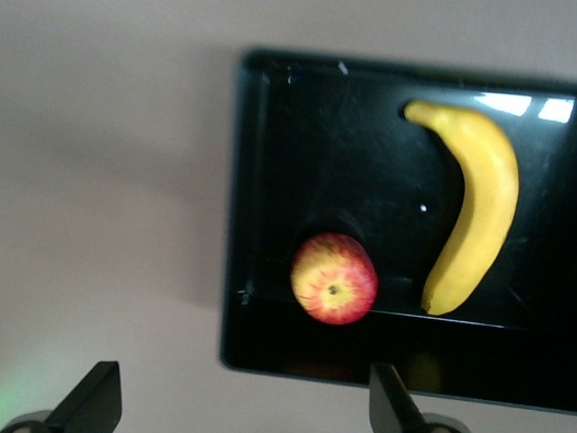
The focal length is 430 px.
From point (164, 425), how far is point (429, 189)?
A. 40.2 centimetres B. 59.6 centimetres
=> A
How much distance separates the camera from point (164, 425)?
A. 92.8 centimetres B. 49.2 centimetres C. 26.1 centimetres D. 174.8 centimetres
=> B
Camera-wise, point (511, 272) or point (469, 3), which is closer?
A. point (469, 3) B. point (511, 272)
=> A
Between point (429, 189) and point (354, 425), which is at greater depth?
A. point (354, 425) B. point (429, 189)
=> A
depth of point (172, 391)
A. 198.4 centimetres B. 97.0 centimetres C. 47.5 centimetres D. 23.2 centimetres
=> C
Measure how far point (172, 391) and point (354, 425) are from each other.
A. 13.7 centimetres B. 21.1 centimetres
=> B
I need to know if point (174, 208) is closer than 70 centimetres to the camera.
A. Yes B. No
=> A
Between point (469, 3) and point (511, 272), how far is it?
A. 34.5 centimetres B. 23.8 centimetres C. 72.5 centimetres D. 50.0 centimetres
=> B
